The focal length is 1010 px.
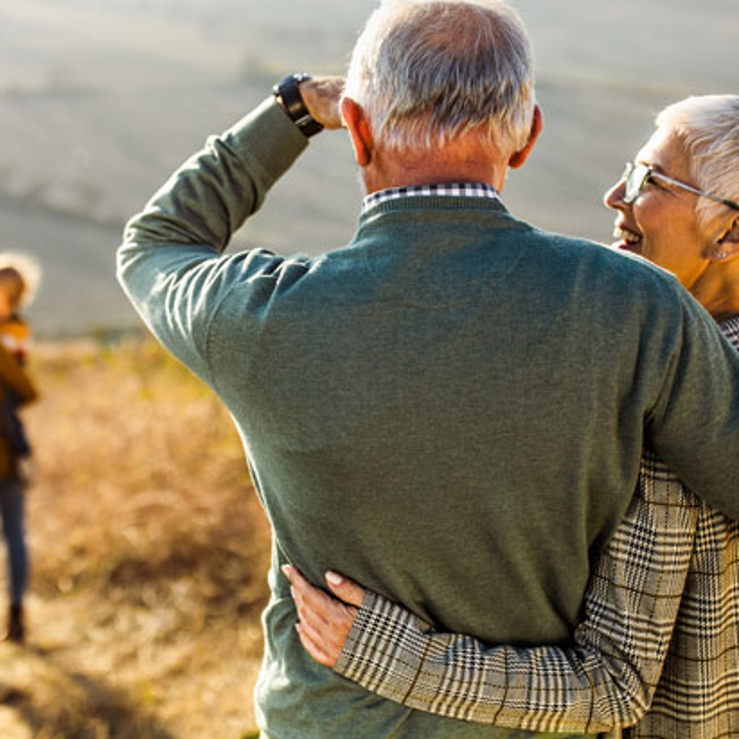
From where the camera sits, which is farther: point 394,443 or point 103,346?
point 103,346

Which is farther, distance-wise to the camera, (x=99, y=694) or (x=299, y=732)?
(x=99, y=694)

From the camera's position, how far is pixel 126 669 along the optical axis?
4.21 meters

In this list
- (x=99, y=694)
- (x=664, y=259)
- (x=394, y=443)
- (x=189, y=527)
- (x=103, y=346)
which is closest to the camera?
(x=394, y=443)

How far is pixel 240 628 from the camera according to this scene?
4.44 m

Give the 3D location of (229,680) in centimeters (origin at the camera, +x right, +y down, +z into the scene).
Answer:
(-56, 123, 405)

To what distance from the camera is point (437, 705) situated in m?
1.32

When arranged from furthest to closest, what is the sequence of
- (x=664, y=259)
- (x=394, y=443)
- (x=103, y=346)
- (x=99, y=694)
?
1. (x=103, y=346)
2. (x=99, y=694)
3. (x=664, y=259)
4. (x=394, y=443)

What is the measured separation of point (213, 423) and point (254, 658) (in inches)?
60.0

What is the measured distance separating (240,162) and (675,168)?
665mm

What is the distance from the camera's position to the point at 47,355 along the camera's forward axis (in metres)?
9.92

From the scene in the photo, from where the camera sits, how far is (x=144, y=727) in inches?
146

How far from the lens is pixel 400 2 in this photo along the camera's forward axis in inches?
49.2

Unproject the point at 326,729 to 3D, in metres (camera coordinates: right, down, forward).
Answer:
(-0.06, 0.47, 1.36)

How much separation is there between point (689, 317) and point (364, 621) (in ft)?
1.78

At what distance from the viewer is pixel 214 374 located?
1278 mm

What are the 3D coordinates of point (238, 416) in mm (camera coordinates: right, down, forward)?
(-171, 60, 1317)

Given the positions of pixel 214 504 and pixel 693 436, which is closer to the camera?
pixel 693 436

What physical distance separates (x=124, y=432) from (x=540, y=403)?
15.4 ft

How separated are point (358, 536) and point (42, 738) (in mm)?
2870

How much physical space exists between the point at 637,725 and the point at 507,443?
55 cm

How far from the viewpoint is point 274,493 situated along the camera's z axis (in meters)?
1.36

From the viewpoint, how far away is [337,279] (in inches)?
47.4
